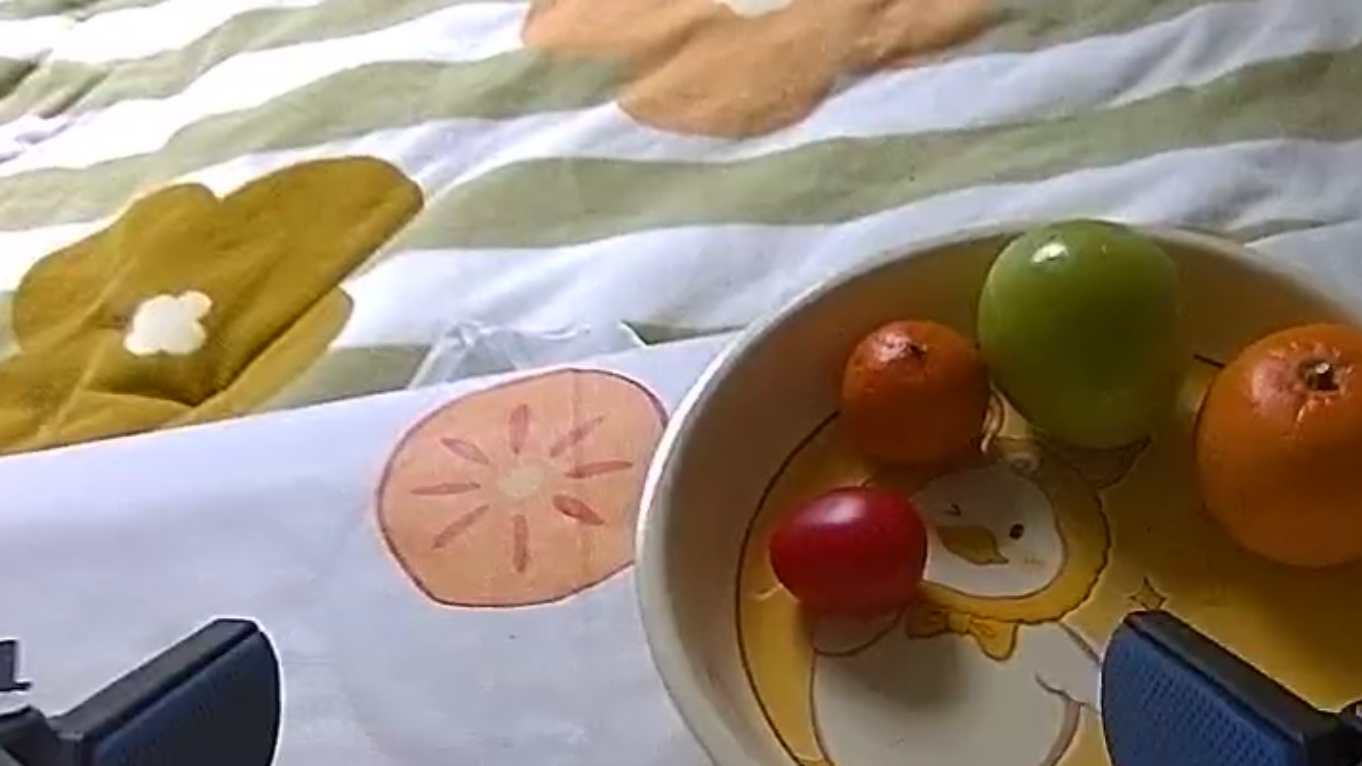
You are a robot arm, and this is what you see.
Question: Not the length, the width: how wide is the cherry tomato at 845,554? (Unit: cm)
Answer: 3.5 centimetres

